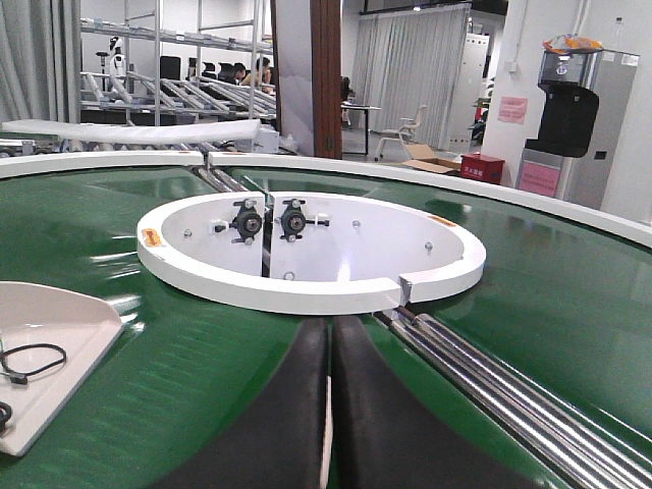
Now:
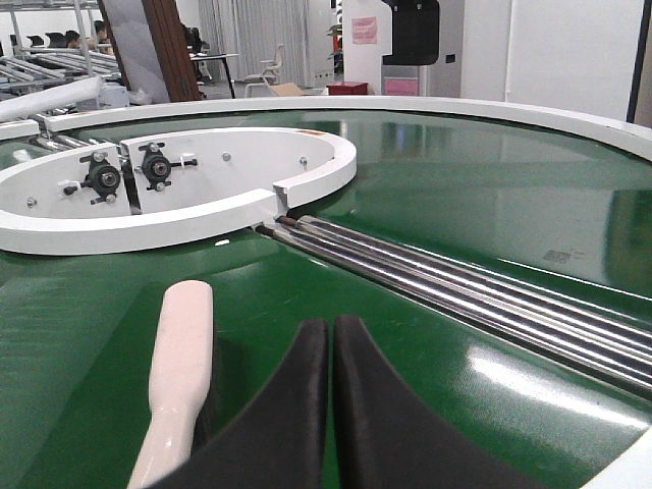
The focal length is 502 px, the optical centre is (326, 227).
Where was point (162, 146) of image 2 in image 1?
[303, 203]
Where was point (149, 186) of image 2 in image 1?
[282, 236]
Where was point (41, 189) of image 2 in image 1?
[197, 224]
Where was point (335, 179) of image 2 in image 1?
[460, 283]
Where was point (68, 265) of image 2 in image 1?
[213, 310]
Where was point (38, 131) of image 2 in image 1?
[201, 163]
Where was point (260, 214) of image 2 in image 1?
[382, 302]
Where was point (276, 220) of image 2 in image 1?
[395, 309]
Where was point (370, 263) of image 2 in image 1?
[478, 384]
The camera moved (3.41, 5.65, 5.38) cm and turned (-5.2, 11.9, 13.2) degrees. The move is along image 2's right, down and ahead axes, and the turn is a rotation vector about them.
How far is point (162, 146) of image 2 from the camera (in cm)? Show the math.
Match in image 1: (303, 203)
Lens distortion: small
Without the rotation = (303, 203) rotated by (5.2, -11.9, -13.2) degrees = (186, 174)
Parallax in y = 174 - 146 = 28 px
Pixels from centre = 174 - 227 = -53 px
Depth = (focal length * move down - pixels from centre * move ahead) / parallax = (502 * 5.65 - (-53) * 5.38) / 28 = (2836.3 - (-285.14)) / 28 = 3121.44 / 28 = 111.5 cm
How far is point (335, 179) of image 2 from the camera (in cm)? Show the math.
Match in image 1: (460, 283)
Lens distortion: small
Without the rotation = (460, 283) rotated by (5.2, -11.9, -13.2) degrees = (357, 217)
Parallax in y = 217 - 179 = 38 px
Pixels from centre = 217 - 227 = -10 px
Depth = (focal length * move down - pixels from centre * move ahead) / parallax = (502 * 5.65 - (-10) * 5.38) / 38 = (2836.3 - (-53.8)) / 38 = 2890.1 / 38 = 76.1 cm
